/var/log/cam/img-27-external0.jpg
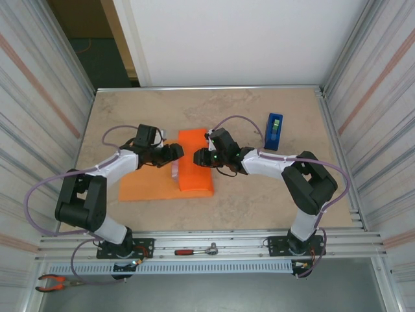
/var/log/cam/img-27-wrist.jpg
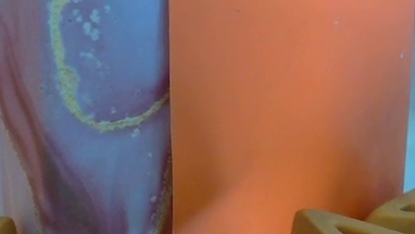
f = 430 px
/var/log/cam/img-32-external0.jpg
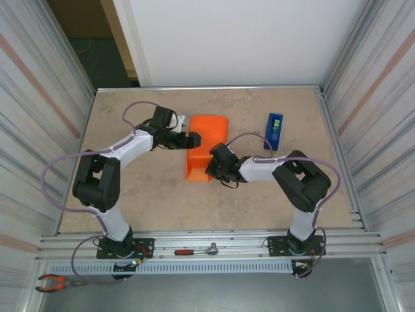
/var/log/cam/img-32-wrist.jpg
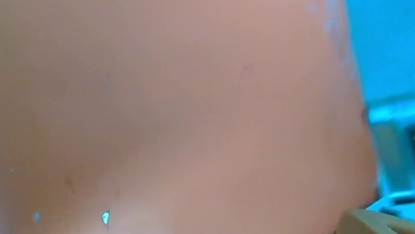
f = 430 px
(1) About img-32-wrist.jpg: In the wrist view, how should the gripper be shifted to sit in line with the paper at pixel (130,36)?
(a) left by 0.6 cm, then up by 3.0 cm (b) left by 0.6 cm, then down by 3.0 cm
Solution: a
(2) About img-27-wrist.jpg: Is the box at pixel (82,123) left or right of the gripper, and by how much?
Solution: Left by 1.4 cm.
